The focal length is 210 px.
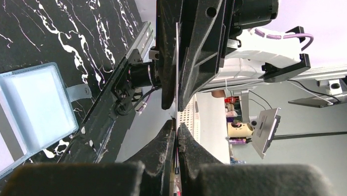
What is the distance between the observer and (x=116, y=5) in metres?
0.54

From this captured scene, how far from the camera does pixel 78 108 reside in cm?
36.1

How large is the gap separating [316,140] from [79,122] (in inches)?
147.24

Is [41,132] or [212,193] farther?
[41,132]

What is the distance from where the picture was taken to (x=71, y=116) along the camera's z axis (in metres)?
0.31

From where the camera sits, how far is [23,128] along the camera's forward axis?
9.83 inches

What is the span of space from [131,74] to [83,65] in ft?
0.53

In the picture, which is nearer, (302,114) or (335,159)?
(335,159)

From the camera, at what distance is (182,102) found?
0.15 m

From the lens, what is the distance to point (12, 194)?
31 millimetres

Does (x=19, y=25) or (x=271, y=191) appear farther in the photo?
(x=19, y=25)

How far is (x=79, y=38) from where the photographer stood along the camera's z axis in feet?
1.26

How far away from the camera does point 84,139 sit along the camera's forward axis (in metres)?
0.37

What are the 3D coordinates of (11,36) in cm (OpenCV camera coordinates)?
(-19.7, -7.5, 26.2)

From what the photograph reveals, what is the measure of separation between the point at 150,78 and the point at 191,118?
1.486 ft

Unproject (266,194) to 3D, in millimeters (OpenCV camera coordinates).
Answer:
(13, 14, 30)

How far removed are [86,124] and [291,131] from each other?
12.026ft
